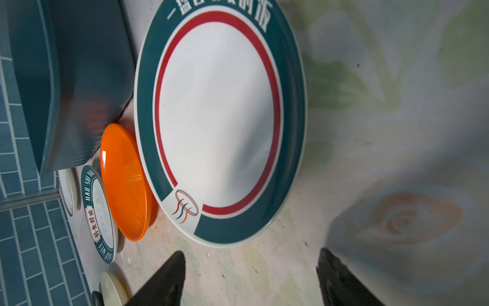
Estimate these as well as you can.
**Which side of the dark teal bin located at 73,61 do I nudge, right or left, so it ends up farther from the middle of the image?**
Right

**If the dark teal bin located at 73,61 were dragged vertically to the bottom of the photo, would the bottom-right quarter contain it?**
No

